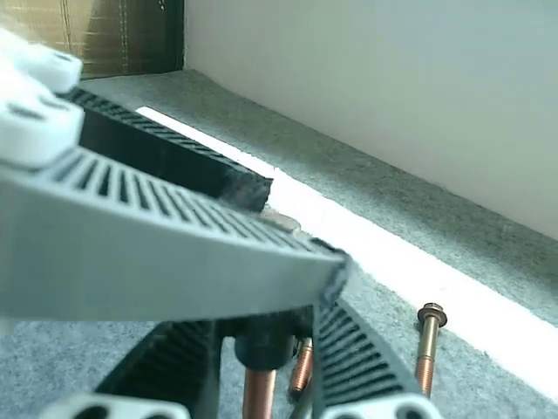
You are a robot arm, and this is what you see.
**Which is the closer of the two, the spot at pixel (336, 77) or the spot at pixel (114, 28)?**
spot at pixel (336, 77)

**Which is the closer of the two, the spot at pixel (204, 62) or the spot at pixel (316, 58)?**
spot at pixel (316, 58)

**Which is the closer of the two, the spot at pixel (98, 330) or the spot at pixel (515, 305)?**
spot at pixel (98, 330)

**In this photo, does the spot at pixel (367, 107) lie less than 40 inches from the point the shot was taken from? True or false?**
True.

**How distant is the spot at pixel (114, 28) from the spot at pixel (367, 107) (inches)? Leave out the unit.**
17.5

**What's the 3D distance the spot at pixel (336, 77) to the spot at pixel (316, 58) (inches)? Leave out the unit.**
1.6

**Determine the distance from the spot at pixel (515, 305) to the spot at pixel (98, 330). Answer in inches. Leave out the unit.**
12.4

